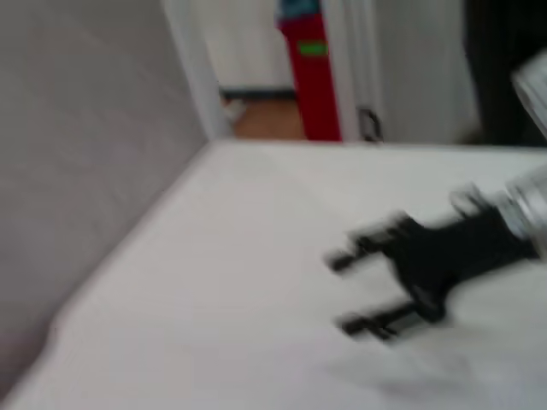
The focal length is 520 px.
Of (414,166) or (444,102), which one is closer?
(414,166)

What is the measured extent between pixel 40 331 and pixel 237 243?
21.6 cm

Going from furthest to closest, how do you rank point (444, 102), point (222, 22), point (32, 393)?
1. point (222, 22)
2. point (444, 102)
3. point (32, 393)

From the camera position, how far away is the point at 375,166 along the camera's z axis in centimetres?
61.1

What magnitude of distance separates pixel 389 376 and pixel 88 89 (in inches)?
16.24

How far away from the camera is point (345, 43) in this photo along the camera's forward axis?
1017 mm

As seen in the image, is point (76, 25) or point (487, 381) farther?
point (76, 25)

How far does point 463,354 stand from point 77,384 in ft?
1.041

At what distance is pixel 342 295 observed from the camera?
1.489 feet

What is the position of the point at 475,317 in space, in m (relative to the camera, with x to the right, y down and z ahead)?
(0.160, 0.085, 0.405)

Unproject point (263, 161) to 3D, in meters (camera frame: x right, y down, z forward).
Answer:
(-0.005, -0.061, 0.686)

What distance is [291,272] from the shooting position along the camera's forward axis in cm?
50.5

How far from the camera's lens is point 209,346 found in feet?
1.473

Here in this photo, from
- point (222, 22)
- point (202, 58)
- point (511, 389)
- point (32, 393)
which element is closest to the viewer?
point (511, 389)

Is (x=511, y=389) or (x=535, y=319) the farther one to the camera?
(x=535, y=319)

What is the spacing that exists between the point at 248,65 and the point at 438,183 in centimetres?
133.6

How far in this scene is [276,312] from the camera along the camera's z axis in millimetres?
467

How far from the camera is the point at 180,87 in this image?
0.685 metres

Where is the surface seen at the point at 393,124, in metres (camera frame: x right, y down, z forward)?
(0.277, -0.184, 1.152)

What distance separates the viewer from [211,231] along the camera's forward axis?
59.1 cm

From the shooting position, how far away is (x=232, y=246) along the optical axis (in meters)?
0.562

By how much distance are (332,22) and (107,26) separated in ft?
1.827

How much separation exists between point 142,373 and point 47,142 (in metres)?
0.246
